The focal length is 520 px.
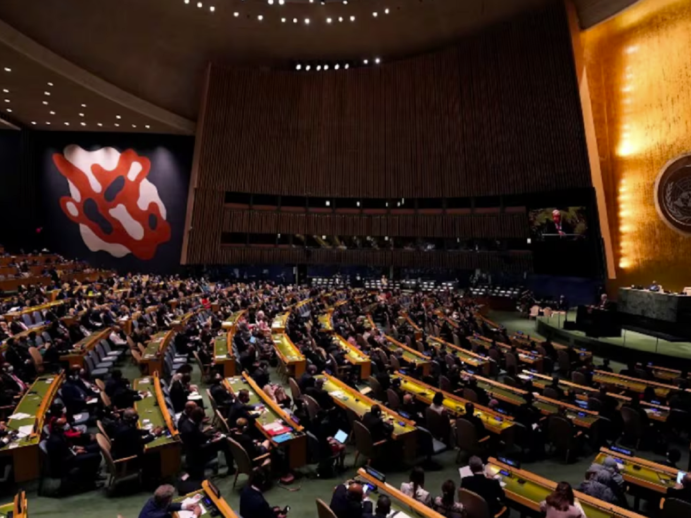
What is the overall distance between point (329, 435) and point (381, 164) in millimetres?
25554

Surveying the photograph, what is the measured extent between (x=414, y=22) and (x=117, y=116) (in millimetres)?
16595

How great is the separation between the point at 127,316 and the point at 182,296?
6035 millimetres

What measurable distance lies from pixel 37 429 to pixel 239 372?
545cm

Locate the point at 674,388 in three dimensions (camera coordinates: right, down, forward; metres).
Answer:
(6.46, 2.55, 10.23)

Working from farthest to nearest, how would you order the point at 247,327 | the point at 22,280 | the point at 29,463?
the point at 22,280 → the point at 247,327 → the point at 29,463

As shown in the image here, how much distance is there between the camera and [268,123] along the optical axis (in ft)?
104

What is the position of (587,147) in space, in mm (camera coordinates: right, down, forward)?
(10723, -4939, 23043)

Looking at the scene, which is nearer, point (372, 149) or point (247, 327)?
point (247, 327)

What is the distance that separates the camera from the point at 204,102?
101 feet

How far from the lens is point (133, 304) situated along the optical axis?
773 inches

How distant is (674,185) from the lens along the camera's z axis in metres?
19.8

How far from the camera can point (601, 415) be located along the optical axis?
8367 millimetres

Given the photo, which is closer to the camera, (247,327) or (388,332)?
(247,327)

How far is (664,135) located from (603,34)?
232 inches

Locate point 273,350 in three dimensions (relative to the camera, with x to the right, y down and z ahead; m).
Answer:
(-1.91, 2.45, 13.78)

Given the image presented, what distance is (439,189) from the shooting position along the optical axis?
29938 millimetres

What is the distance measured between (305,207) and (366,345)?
19997 millimetres

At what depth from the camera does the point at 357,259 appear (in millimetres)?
31807

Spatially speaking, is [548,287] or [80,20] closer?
[80,20]

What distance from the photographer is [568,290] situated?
2489 cm

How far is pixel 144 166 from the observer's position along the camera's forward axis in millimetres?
32081

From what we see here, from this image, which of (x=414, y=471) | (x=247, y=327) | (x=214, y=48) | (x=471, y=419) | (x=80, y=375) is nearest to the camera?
(x=414, y=471)
